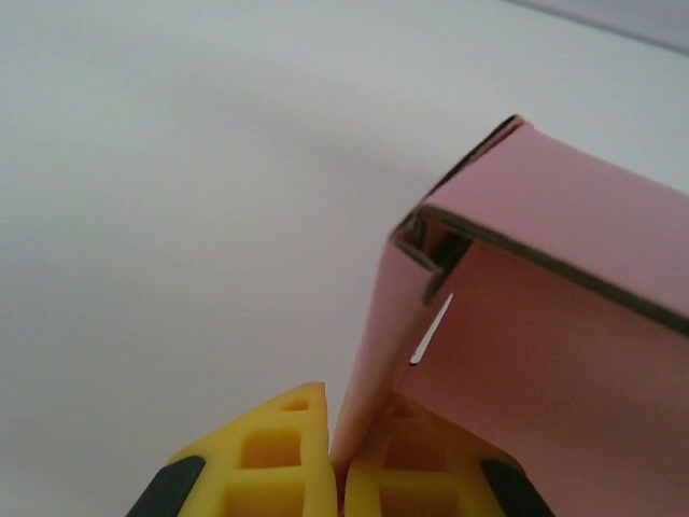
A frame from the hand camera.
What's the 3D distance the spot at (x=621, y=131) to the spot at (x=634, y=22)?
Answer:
13.3 centimetres
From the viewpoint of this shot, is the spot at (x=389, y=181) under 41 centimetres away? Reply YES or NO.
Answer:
YES
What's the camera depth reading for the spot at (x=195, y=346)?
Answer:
20.0 centimetres
